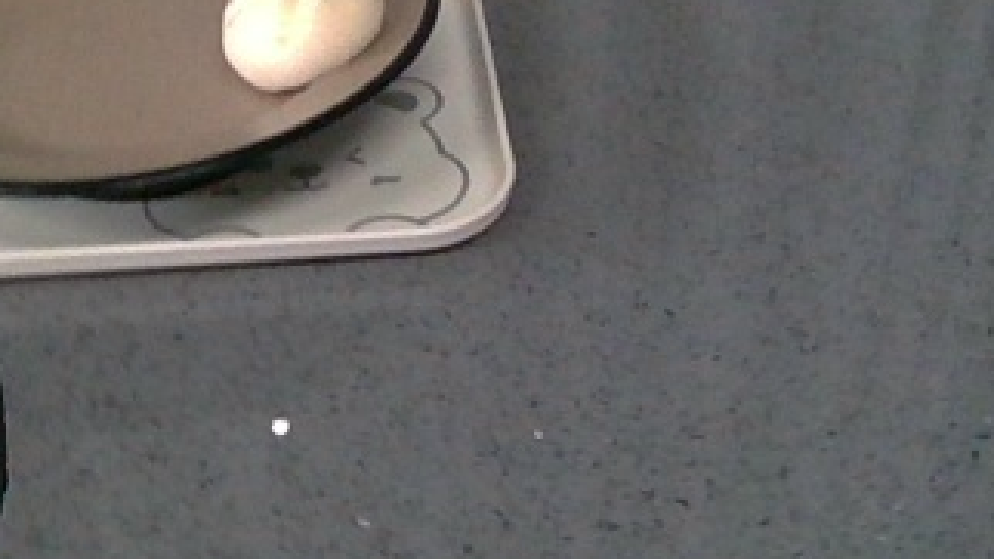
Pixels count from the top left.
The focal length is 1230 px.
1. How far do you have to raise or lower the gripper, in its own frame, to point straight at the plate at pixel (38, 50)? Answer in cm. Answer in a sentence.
For the arm to point straight at the plate at pixel (38, 50), its up/down shift in the gripper frame is 15.7 cm down.
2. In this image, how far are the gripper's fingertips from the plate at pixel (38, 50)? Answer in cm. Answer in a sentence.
From the fingertips, the distance to the plate comes to 43.0 cm.
